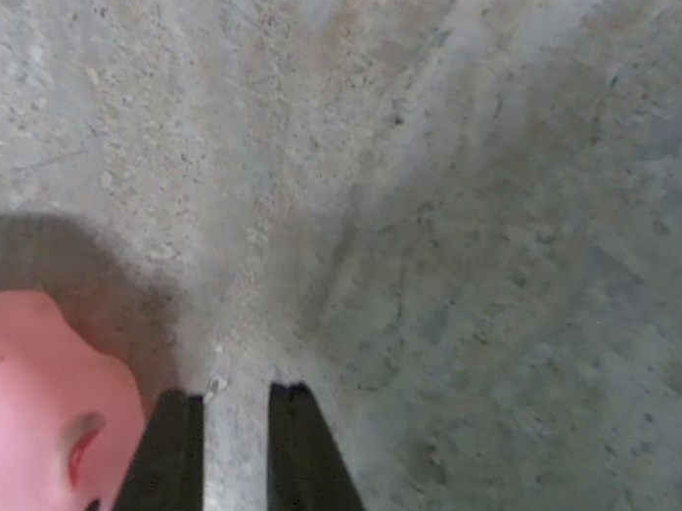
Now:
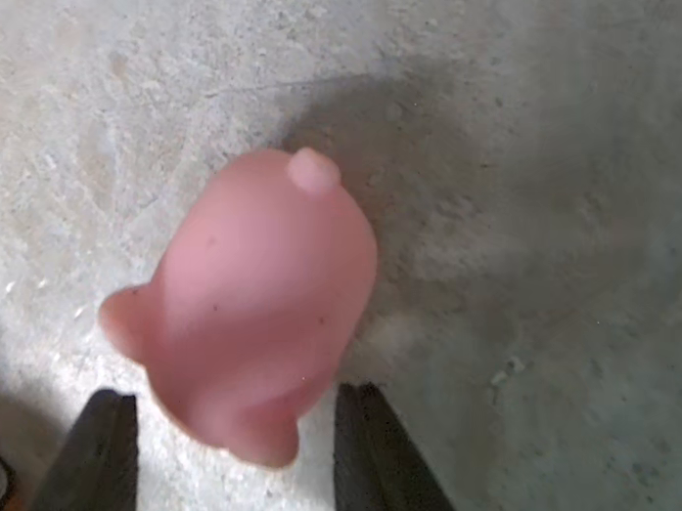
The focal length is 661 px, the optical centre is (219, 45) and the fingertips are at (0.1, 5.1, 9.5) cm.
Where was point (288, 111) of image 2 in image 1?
[24, 193]
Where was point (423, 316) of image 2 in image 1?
[146, 354]
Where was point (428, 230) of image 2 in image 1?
[141, 277]
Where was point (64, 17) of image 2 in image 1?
out of view
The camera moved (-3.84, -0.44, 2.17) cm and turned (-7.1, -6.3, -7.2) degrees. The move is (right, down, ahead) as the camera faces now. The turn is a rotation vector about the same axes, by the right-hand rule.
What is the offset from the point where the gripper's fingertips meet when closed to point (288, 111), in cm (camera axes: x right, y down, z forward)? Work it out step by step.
Same point in image 1: (24, 193)
Lens distortion: small
Corrected for the turn = (24, 193) rotated by (7.1, 6.3, 7.2) degrees = (92, 86)
Parallax in x = 92 - 288 = -196 px
Pixels from centre = 92 - 219 = -127 px
Depth = (focal length * move right - pixels from centre * move ahead) / parallax = (661 * (-3.84) - (-127) * 2.17) / (-196) = (-2538.24 - (-275.59)) / (-196) = -2262.65 / (-196) = 11.5 cm
Right of the camera = (x - centre x) * depth / focal length = (288 - 219) * 11.5 / 661 = 1.2 cm
Down from the camera = (y - centre y) * depth / focal length = (111 - 45) * 11.5 / 661 = 1.1 cm
From the fingertips = (right, down, depth) - fingertips = (1.2, 1.1, 11.5) - (0.1, 5.1, 9.5) = (1.1, -4.0, 2.0) cm
Between the fingers? no
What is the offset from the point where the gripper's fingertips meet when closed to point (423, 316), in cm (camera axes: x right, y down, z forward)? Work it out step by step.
Same point in image 1: (146, 354)
Lens distortion: small
Corrected for the turn = (146, 354) rotated by (7.1, 6.3, 7.2) degrees = (190, 251)
Parallax in x = 190 - 423 = -233 px
Pixels from centre = 190 - 219 = -29 px
Depth = (focal length * move right - pixels from centre * move ahead) / parallax = (661 * (-3.84) - (-29) * 2.17) / (-233) = (-2538.24 - (-62.93)) / (-233) = -2475.31 / (-233) = 10.6 cm
Right of the camera: about 3.3 cm
Down from the camera: about 4.1 cm
From the fingertips = (right, down, depth) - fingertips = (3.3, 4.1, 10.6) - (0.1, 5.1, 9.5) = (3.2, -1.0, 1.1) cm
Between the fingers? maybe
